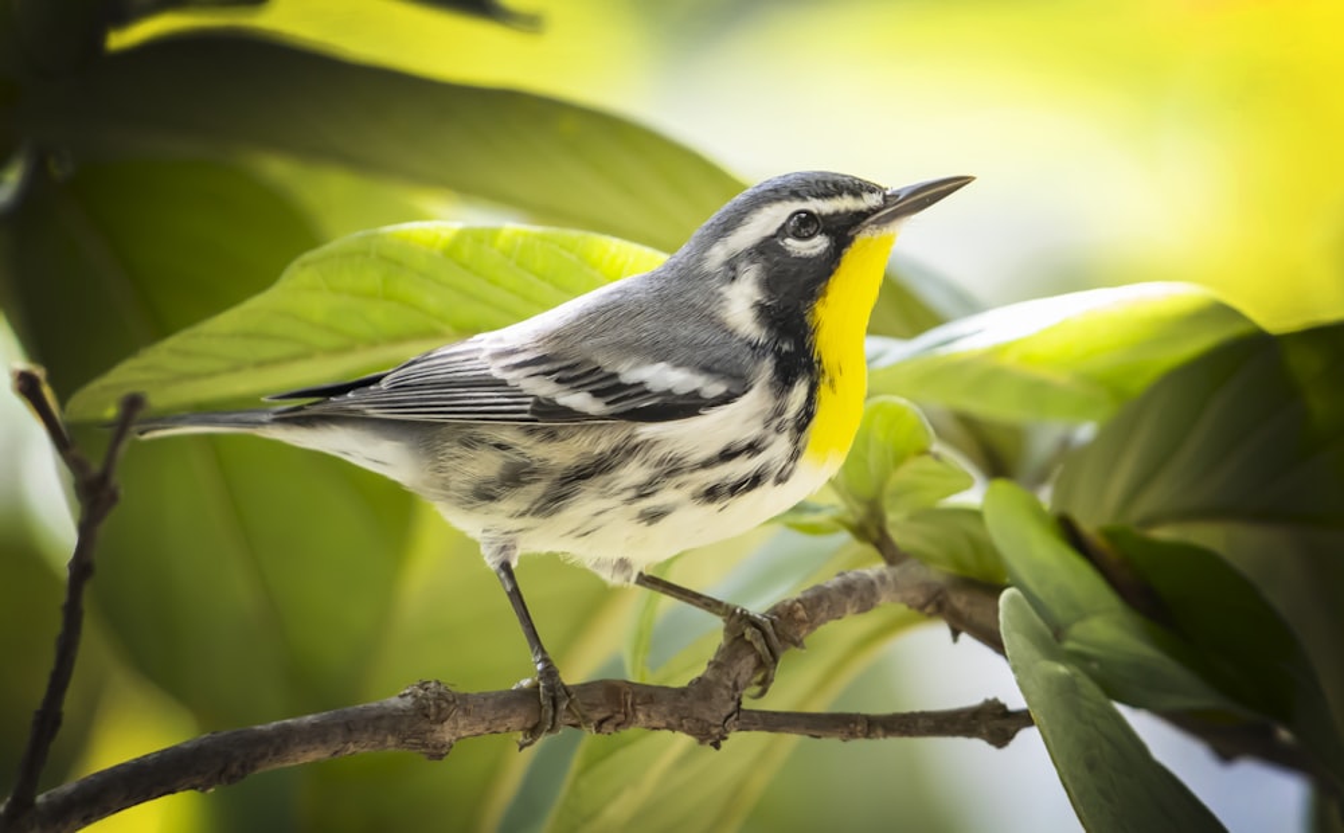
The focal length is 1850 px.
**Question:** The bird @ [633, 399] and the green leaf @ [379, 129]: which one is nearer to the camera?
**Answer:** bird

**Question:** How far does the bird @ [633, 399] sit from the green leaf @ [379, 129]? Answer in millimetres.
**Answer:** 90

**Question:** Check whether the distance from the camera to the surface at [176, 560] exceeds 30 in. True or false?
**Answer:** false

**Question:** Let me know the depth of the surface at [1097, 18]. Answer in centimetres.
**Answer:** 40.6

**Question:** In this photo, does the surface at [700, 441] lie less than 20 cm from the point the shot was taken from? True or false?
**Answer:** false

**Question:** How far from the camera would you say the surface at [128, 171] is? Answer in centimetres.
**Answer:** 33.6

